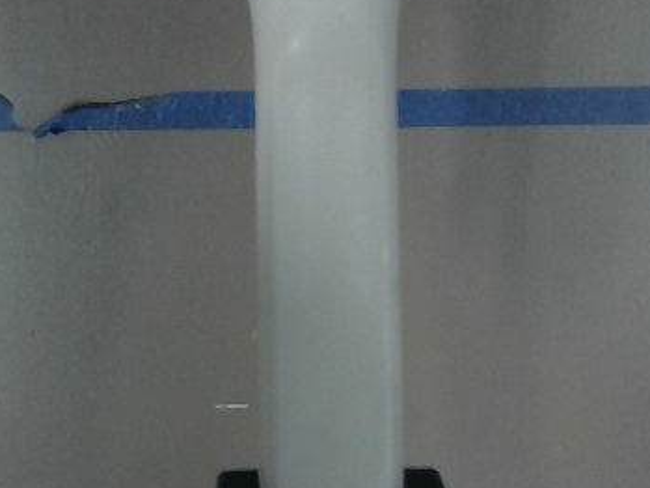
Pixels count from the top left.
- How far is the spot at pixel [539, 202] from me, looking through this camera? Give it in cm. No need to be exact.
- 23 cm
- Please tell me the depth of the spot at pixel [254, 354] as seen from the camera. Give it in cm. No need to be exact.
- 25 cm
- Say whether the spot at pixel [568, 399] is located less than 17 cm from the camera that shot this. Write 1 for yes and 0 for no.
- 0
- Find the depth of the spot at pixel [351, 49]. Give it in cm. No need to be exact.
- 15 cm
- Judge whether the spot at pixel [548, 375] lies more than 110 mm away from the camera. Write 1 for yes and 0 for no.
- 1
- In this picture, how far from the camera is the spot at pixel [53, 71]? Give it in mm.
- 204 mm
